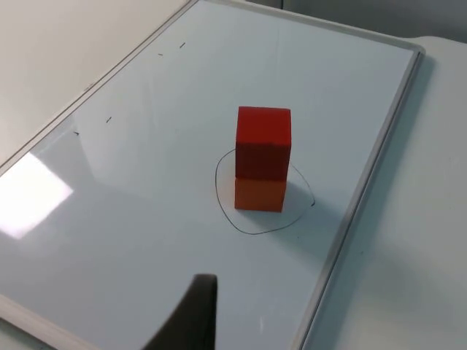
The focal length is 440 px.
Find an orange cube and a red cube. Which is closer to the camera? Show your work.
Orange cube: at (255, 195), depth ≈ 43.7 cm
Red cube: at (263, 145), depth ≈ 38.6 cm
Comparison: 38.6 < 43.7
Answer: red cube
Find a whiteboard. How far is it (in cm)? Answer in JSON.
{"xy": [112, 218], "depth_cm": 46.0}
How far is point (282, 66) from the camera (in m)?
0.63
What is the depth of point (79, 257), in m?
0.43
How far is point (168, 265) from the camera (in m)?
0.42
